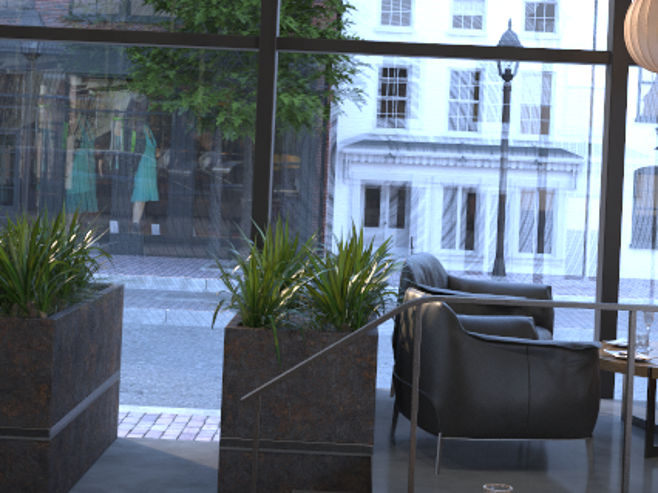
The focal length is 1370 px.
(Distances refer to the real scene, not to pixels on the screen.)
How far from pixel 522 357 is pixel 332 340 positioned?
88 centimetres

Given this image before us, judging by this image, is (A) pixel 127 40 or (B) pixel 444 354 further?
(A) pixel 127 40

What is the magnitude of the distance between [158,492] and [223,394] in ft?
2.92

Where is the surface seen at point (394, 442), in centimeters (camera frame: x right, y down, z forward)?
(31, 92, 655)

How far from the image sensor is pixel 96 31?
8058mm

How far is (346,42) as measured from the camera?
803cm

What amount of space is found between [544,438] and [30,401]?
232cm

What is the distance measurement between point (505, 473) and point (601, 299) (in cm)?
230

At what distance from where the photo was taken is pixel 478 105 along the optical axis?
988 inches

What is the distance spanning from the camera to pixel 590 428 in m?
6.04

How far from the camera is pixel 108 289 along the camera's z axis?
7.71 m

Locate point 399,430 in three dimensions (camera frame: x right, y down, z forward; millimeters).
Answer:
(348, 906, 6854)

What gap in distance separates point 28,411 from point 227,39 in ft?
8.98

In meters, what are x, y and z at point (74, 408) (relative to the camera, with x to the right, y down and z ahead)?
(-1.26, 0.80, 6.85)

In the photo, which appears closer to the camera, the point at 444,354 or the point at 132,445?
the point at 444,354

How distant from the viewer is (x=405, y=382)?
246 inches

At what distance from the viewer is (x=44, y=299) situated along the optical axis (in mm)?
6357

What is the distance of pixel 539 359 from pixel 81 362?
2.37m

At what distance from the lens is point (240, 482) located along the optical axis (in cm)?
630

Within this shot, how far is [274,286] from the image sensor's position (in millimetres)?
6449
